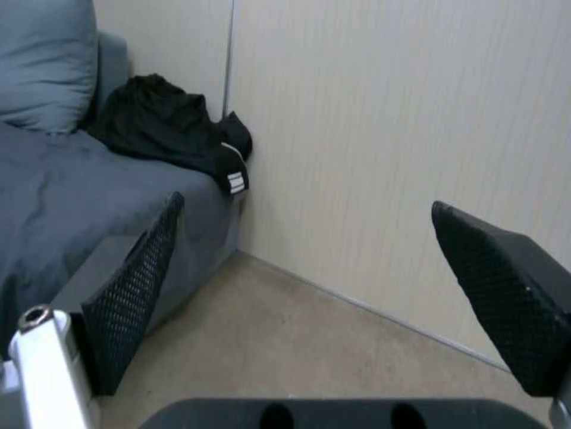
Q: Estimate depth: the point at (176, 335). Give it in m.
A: About 0.757 m
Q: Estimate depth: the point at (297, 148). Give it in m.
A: About 1.010 m
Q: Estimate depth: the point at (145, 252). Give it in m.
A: About 0.092 m
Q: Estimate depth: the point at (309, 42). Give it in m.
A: About 0.939 m
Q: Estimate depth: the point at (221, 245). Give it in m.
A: About 0.965 m
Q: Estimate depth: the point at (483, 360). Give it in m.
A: About 0.874 m
